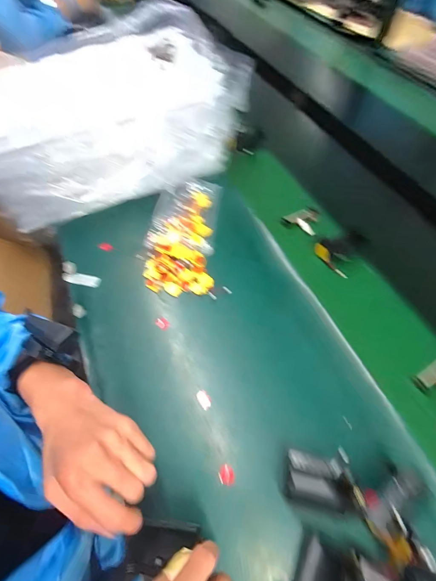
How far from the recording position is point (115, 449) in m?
0.21

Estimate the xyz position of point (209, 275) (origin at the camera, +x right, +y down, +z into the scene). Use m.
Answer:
(-0.018, -0.019, 0.470)

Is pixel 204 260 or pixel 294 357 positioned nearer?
pixel 294 357

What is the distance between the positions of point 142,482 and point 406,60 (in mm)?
1220

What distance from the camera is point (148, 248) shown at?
49.8 centimetres

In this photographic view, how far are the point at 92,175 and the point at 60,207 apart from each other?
86mm

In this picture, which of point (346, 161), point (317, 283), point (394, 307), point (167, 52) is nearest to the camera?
point (394, 307)

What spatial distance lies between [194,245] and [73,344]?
0.903 ft

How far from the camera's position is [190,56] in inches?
22.89

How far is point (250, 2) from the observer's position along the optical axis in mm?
1306

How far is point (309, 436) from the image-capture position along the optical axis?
0.39m

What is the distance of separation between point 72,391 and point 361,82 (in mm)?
1098

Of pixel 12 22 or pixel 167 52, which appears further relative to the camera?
pixel 12 22

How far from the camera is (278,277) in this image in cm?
44.5

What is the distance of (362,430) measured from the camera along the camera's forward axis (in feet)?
1.18

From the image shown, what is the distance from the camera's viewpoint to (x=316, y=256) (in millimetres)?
522

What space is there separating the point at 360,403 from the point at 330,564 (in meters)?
0.18

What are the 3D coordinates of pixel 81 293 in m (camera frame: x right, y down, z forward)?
(-0.235, 0.008, 0.453)

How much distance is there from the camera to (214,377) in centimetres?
45.8

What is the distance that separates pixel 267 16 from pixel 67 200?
122.5cm

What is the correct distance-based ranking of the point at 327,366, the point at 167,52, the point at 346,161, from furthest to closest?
the point at 346,161, the point at 167,52, the point at 327,366

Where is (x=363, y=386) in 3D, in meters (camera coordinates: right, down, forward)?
(0.191, 0.132, 0.376)

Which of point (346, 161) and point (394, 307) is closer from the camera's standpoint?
point (394, 307)
